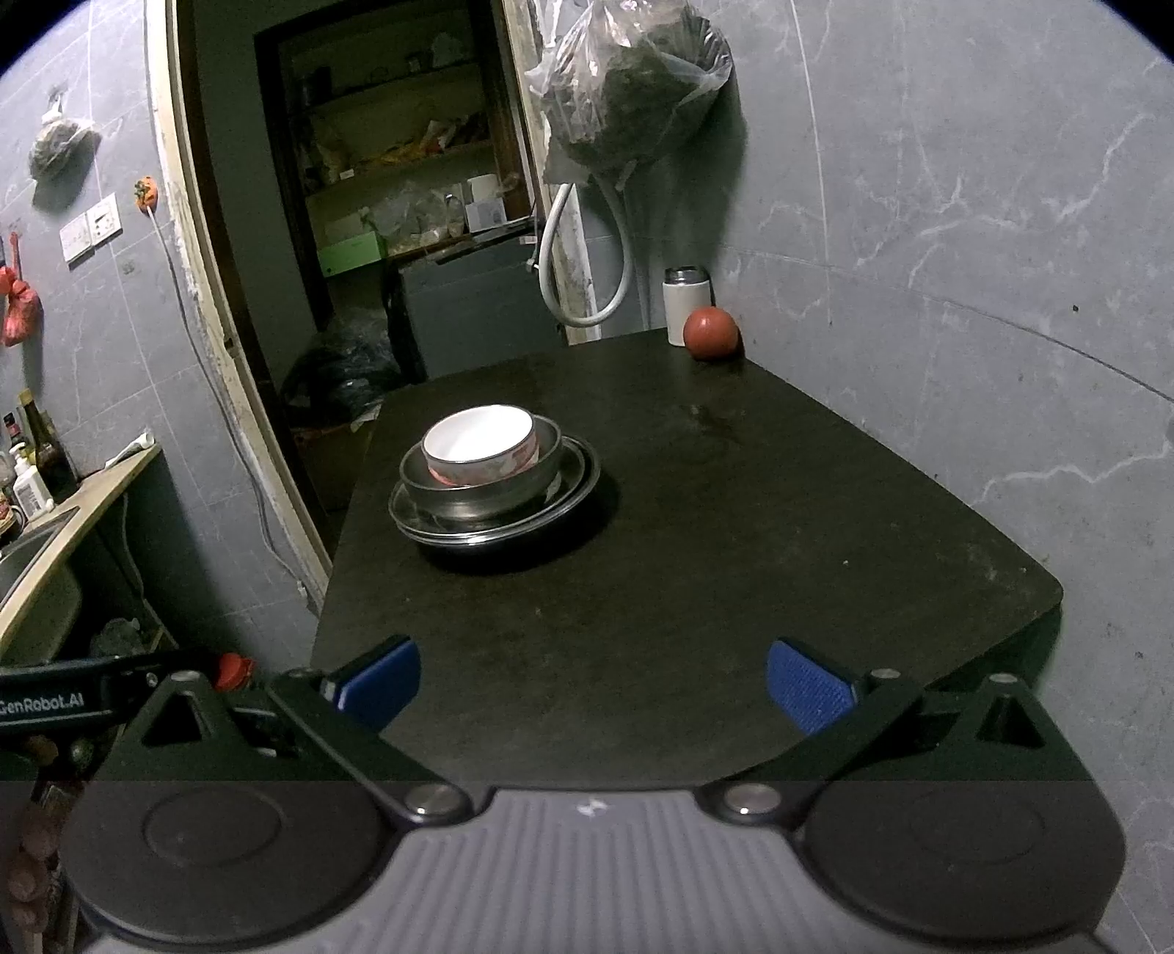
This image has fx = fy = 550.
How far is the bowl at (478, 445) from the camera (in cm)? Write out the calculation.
Actual span ~ 8.3 cm
Opposite edges: (427, 463), (533, 426)
Span in the image = sqrt((533 - 427)**2 + (463 - 426)**2) = 112 px
Depth = focal length * actual span / span in the image = 550 * 8.3 / 112 = 40.8 cm
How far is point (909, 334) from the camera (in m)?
0.37
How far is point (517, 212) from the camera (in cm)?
195.6
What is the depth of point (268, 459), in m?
1.02
